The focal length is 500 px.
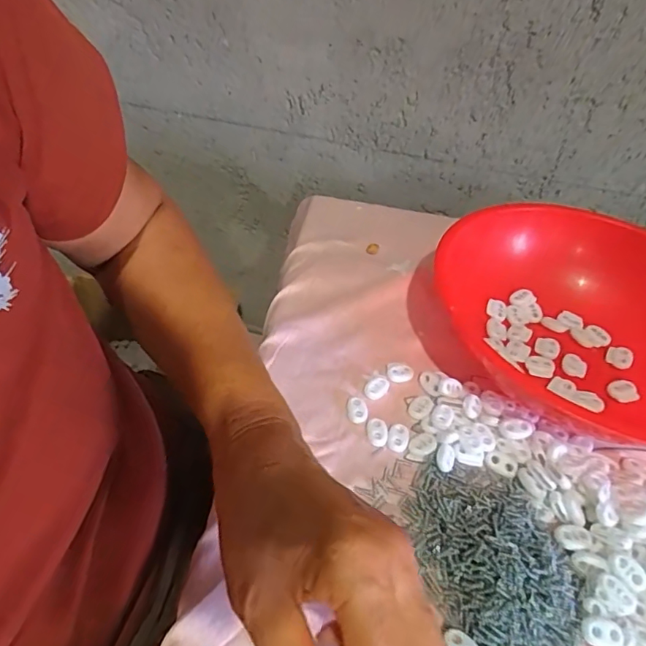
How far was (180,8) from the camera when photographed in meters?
0.678

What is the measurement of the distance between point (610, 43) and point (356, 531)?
715 millimetres

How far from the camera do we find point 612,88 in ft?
2.237

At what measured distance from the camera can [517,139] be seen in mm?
751

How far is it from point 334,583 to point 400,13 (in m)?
0.683

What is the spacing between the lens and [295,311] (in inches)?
17.73

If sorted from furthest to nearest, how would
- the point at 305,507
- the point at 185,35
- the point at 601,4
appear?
the point at 185,35, the point at 601,4, the point at 305,507

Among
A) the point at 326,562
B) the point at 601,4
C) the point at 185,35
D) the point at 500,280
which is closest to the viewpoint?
the point at 326,562

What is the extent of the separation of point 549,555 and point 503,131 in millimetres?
617

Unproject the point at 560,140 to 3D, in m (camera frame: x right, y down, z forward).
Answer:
(0.341, -0.265, 0.740)

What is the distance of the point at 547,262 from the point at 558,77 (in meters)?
0.373

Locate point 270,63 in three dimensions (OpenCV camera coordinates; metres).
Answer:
(-0.079, -0.385, 0.715)

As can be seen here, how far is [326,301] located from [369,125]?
42.2 cm

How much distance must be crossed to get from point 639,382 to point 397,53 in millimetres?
513

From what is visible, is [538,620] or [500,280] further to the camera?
[500,280]

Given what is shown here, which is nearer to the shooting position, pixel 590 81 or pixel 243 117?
pixel 590 81

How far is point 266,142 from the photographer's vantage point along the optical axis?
2.653ft

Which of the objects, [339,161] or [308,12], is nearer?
[308,12]

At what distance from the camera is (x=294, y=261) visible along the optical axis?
50.4 cm

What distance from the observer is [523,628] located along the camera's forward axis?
0.291 meters

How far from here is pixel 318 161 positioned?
820 mm

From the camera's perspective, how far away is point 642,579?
320 mm

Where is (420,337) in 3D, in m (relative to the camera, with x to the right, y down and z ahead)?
(0.084, 0.012, 0.450)
